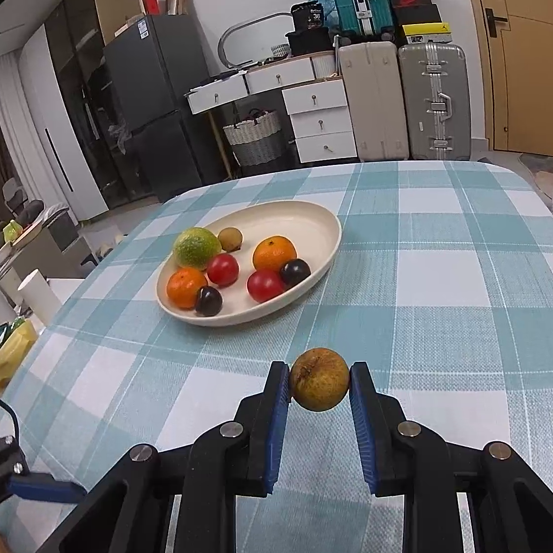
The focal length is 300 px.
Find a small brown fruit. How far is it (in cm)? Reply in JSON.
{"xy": [320, 379], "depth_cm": 11.3}
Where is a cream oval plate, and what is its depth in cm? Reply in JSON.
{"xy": [329, 219], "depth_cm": 31.4}
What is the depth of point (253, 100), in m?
1.765
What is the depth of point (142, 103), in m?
1.596
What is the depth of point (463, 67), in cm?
118.3
